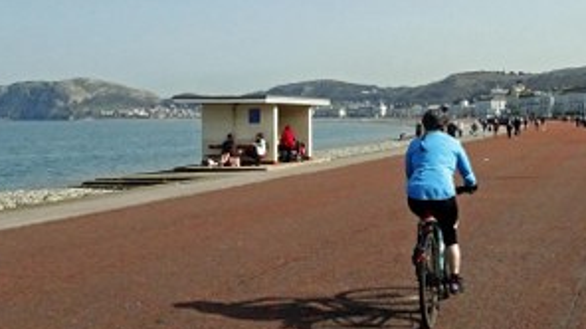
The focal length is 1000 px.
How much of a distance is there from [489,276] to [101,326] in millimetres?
3835

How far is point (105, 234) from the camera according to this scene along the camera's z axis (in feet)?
48.6

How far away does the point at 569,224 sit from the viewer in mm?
13945

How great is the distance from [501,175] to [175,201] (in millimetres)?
9626

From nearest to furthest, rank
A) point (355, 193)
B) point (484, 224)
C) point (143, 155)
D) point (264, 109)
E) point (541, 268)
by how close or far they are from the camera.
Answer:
point (541, 268)
point (484, 224)
point (355, 193)
point (264, 109)
point (143, 155)

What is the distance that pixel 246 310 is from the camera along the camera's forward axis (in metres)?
8.35

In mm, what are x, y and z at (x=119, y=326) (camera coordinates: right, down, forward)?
(-1318, 1236, 7922)

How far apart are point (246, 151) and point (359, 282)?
23.8m

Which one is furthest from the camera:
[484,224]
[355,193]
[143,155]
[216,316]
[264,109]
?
[143,155]

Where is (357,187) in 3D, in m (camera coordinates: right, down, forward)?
(1.52, 0.54, 23.54)

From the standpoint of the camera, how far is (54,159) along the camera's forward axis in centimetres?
6944

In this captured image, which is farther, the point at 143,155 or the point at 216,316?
the point at 143,155

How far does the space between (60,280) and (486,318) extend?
4642 millimetres

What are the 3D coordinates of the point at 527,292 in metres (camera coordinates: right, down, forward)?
(2.09, 1.14, 8.79)

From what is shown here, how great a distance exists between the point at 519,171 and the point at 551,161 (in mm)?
5684

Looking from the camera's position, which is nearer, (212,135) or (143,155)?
(212,135)

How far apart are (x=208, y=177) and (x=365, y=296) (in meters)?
20.5

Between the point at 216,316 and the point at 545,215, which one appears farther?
the point at 545,215

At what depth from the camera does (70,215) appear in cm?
1868

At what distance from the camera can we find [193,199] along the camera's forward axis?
21384 millimetres

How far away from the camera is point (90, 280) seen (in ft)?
33.9

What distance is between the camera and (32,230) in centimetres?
1585

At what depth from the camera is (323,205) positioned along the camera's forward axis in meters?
18.6
